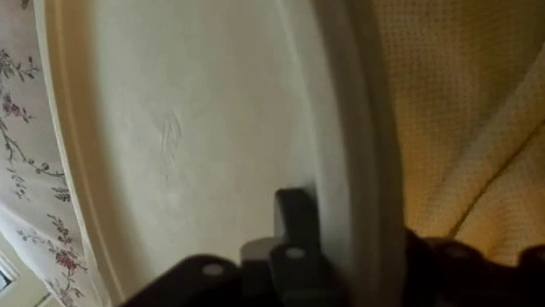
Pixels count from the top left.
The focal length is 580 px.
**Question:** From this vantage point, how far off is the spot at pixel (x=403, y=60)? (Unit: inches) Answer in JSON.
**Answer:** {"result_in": 12.9}

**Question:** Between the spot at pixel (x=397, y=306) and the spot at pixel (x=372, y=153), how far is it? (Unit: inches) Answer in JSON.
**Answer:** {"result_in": 1.4}

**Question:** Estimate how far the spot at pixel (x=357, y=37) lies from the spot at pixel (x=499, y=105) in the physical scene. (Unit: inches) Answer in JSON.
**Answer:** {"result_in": 9.0}

